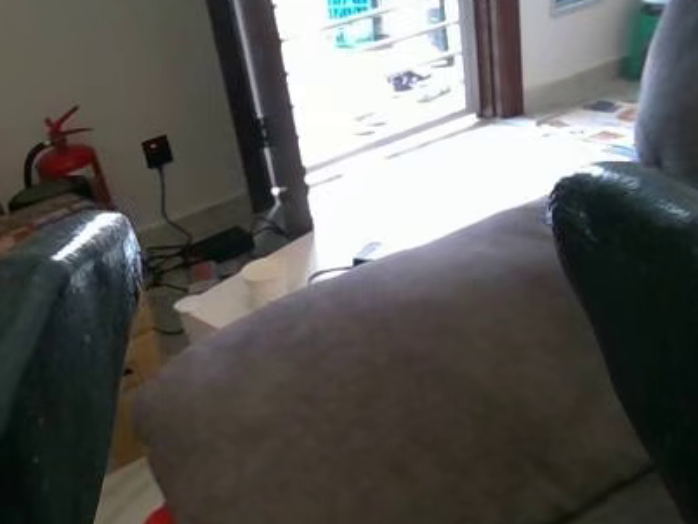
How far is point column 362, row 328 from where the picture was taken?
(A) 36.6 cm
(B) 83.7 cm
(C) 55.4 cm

(C) 55.4 cm

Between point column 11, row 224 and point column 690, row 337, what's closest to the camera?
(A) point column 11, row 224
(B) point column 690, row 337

(B) point column 690, row 337

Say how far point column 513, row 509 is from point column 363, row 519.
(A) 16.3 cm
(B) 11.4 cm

(B) 11.4 cm

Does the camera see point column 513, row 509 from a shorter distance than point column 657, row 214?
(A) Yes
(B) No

(B) No

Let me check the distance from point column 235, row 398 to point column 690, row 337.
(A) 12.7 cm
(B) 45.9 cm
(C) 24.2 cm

(B) 45.9 cm

